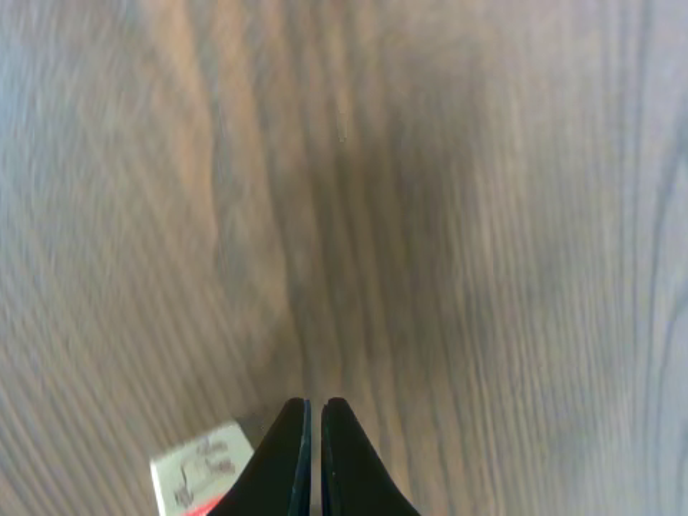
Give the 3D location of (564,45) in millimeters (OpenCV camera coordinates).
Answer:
(91, -89, 199)

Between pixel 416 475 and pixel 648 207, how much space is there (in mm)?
180

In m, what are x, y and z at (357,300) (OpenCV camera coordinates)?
(0.005, 0.015, 0.172)

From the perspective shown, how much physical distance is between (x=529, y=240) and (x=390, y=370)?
0.280ft

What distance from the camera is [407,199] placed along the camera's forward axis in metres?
0.175

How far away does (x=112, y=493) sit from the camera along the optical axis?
0.461 ft

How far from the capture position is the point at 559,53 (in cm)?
19.9

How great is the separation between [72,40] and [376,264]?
0.116m

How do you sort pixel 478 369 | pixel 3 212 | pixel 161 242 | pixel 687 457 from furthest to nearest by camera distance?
pixel 687 457, pixel 478 369, pixel 161 242, pixel 3 212

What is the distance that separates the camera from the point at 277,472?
0.064 metres

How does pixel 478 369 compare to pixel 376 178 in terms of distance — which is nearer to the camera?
pixel 376 178

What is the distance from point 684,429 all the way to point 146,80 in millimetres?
368

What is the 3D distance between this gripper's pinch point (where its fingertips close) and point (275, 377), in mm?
69

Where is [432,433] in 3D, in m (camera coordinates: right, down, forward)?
(0.038, 0.076, 0.203)

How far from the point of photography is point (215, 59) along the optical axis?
0.133m

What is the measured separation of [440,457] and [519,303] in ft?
0.253

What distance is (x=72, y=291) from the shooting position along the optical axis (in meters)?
0.125

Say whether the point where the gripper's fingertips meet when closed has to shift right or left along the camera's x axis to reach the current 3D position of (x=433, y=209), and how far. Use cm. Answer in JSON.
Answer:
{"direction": "right", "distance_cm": 4.1}

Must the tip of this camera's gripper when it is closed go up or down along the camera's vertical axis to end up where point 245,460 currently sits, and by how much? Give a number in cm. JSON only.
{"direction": "down", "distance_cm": 3.4}

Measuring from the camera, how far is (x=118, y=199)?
0.127m

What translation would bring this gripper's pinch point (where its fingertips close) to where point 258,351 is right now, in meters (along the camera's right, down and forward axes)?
(-0.022, -0.002, 0.061)

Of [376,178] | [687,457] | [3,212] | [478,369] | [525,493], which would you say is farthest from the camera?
[687,457]

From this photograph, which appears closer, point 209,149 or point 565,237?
point 209,149

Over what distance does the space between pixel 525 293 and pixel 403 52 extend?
118 mm

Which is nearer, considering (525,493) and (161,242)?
(161,242)

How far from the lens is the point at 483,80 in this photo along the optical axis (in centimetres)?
18.2

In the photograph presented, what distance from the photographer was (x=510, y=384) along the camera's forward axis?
221mm
